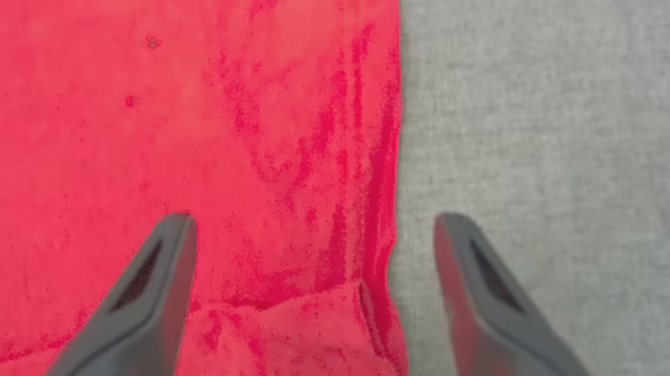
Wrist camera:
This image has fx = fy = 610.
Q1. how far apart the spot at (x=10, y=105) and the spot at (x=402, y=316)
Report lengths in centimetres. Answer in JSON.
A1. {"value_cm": 14}

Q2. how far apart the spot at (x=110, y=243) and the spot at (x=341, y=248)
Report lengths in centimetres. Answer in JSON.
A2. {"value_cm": 7}

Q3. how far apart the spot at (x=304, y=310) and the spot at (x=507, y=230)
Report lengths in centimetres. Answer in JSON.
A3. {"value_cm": 6}

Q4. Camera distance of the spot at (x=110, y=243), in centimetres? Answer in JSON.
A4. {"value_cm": 17}

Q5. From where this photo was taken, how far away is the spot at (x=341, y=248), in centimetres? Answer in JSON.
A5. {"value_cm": 17}

